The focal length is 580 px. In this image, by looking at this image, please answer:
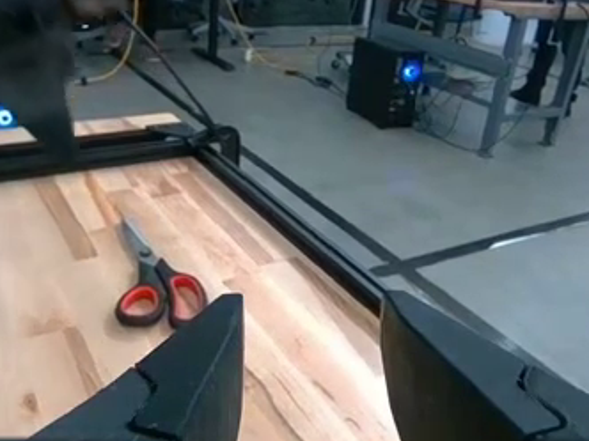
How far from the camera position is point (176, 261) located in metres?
0.55

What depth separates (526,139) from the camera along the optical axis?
3748 mm

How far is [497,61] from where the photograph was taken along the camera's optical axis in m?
3.28

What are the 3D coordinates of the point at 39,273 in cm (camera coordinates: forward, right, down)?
(50.7, -22.8, 4.8)

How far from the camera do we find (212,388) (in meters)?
0.07

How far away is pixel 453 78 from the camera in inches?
141.39

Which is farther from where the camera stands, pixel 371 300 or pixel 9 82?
pixel 371 300

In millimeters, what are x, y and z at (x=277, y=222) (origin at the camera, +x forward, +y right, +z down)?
(621, -19, 2)

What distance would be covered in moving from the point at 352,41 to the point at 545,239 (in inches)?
133.21

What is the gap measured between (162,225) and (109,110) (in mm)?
3052

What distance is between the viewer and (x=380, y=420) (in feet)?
1.29

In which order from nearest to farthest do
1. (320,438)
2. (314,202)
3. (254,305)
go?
(320,438) → (254,305) → (314,202)

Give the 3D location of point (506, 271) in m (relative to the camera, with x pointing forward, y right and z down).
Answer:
(2.299, 0.828, 0.202)

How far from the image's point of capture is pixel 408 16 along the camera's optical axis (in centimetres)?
382.5

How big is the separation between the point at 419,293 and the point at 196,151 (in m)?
1.49

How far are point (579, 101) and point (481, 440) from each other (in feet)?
17.13

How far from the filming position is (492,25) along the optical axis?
136.17 inches

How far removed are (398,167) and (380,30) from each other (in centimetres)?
116.9

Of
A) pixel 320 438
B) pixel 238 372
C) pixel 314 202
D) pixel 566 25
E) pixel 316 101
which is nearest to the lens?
pixel 238 372

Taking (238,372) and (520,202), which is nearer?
(238,372)

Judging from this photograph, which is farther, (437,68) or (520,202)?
(437,68)

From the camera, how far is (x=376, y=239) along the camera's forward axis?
2.42 metres

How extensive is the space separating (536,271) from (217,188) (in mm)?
1947
